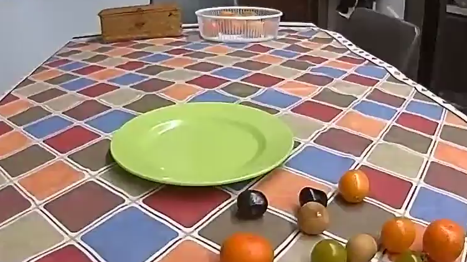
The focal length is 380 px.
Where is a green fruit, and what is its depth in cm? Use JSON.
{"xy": [329, 255], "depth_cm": 27.4}
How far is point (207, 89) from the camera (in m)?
0.670
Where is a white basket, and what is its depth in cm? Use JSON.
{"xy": [231, 25], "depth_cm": 100.5}
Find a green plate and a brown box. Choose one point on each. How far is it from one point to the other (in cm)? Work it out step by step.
Green plate: at (193, 143), depth: about 47.8 cm
Brown box: at (146, 19), depth: about 110.5 cm
Gap in the image plane: about 44.0 cm
Depth gap = 110.5 - 47.8 = 62.7 cm
Distance = sqrt(gap in the image plane^2 + depth gap^2) = sqrt(44.0^2 + 62.7^2) = 76.6 cm
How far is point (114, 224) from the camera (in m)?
0.352
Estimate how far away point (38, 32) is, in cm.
206.2
